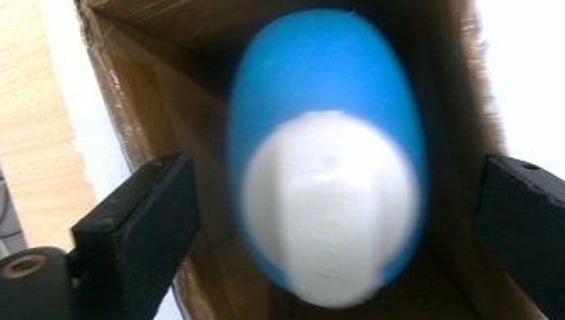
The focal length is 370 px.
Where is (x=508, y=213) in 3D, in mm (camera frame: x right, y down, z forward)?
(53, 13, 82)

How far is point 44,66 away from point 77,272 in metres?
0.278

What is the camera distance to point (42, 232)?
1.008 ft

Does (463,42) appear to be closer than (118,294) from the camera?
No

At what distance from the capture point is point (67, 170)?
294 mm

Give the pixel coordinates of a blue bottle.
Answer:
(327,154)

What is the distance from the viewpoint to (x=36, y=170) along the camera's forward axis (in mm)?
299

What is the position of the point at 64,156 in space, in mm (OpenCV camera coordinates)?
(-170, -3, 292)

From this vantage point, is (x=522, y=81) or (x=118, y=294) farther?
(x=522, y=81)

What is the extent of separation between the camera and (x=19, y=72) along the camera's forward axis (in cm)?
28.9

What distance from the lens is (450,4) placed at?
11.1 centimetres

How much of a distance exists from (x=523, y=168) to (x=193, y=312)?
0.310 feet

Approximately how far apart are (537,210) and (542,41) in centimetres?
20.9

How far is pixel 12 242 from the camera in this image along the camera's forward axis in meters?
1.056

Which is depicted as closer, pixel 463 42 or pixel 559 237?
pixel 559 237

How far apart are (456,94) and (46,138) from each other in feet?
0.981

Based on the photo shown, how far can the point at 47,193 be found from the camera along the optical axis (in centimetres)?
30.0

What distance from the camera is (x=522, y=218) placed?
0.255 ft
